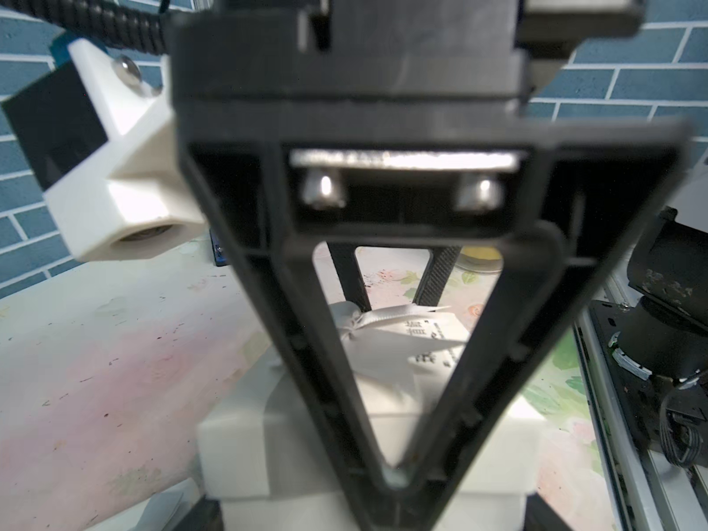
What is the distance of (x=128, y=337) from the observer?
0.342 m

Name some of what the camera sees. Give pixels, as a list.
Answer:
- box (238, 450)

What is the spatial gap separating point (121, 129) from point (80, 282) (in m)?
0.486

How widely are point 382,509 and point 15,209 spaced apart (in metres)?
0.611

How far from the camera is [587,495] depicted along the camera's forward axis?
0.199 meters

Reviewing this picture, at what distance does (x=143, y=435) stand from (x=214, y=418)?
24.8 cm

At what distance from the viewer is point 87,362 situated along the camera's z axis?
0.312 meters

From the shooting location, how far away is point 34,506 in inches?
8.04

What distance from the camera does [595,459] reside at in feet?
0.721

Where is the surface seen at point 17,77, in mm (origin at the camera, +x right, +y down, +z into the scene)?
(-434, -228, 424)

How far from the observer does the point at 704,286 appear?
22.6 centimetres

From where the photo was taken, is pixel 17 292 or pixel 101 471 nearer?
pixel 101 471

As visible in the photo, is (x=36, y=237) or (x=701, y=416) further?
(x=36, y=237)

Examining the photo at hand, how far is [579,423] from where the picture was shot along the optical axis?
245mm

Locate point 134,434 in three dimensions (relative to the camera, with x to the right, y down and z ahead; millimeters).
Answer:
(-179, 130, 246)

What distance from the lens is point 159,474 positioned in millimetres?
218

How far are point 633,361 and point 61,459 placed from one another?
1.689 feet

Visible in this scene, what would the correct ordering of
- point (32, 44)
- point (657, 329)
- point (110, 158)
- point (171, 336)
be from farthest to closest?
point (32, 44), point (171, 336), point (657, 329), point (110, 158)
